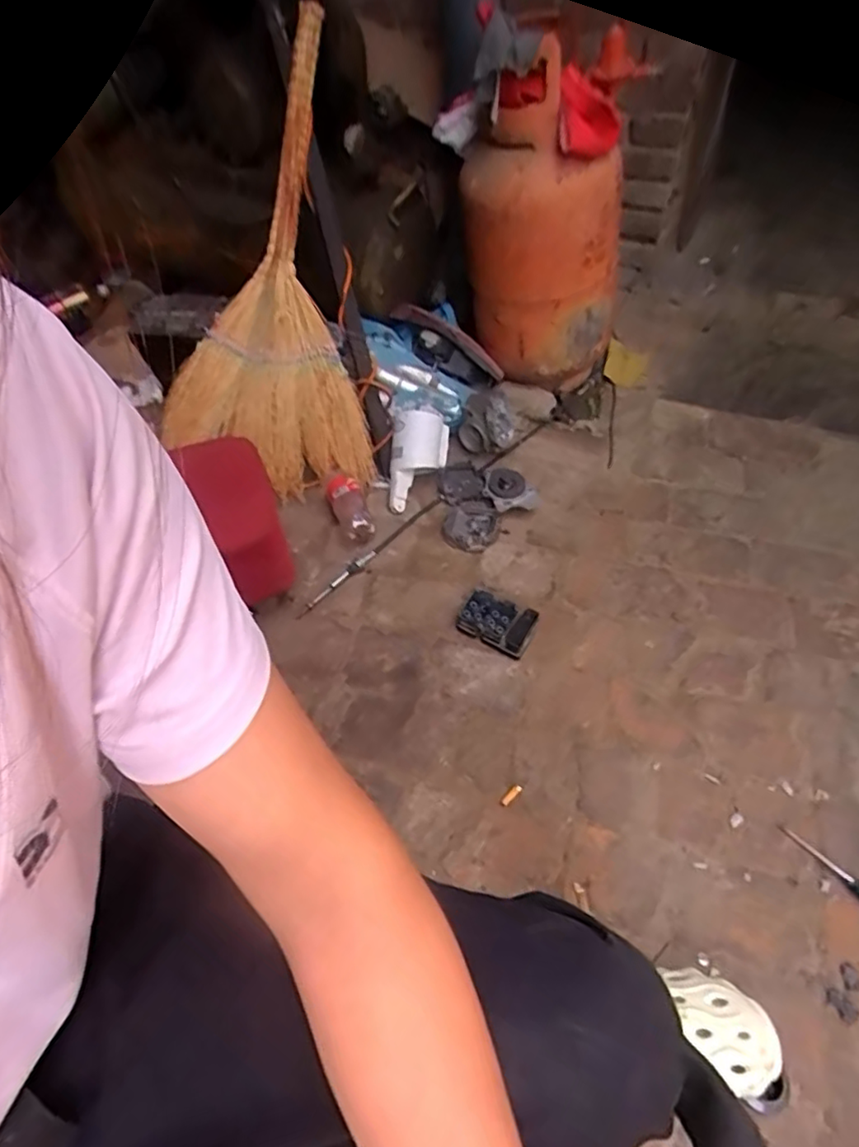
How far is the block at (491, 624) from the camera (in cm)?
101.8
